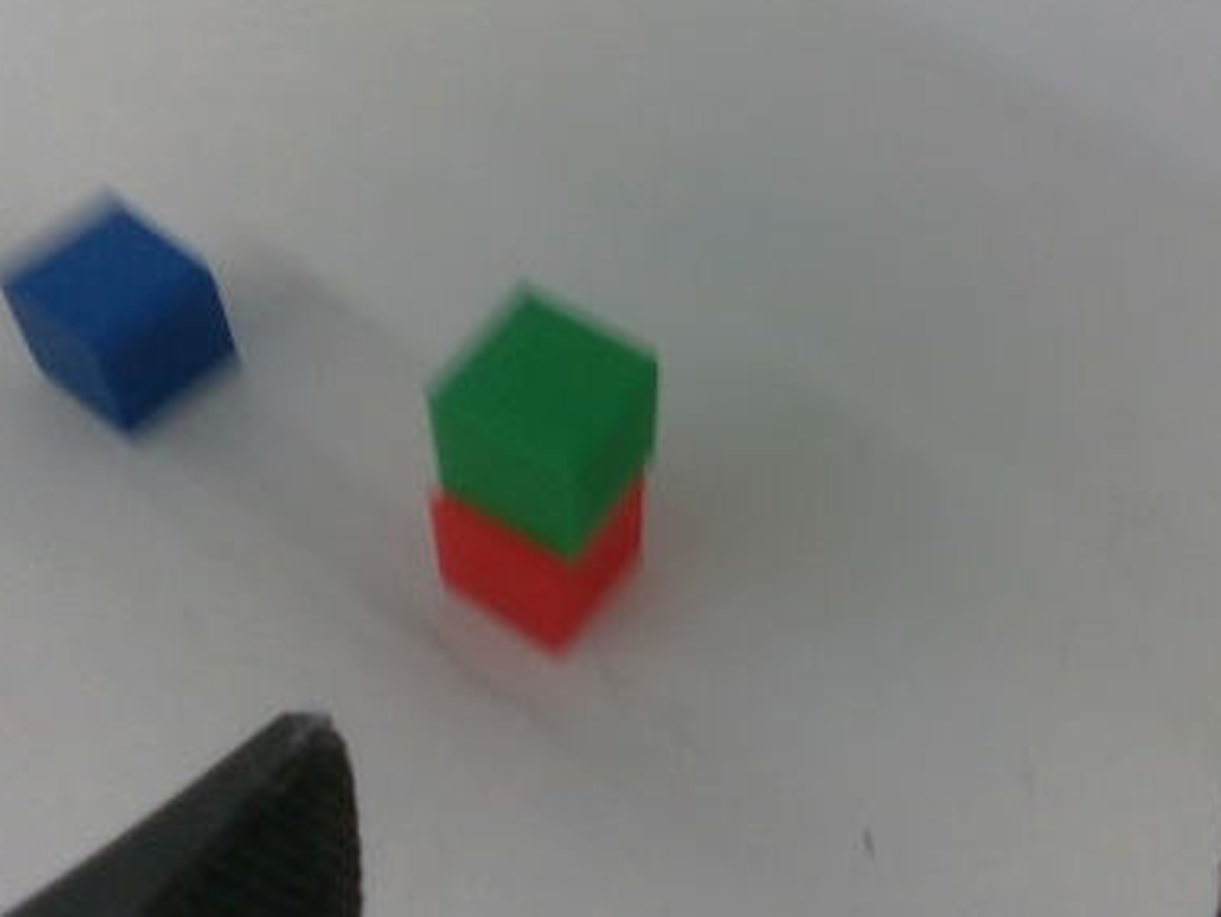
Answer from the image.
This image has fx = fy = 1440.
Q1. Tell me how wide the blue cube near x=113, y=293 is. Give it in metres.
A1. Probably around 0.068 metres.

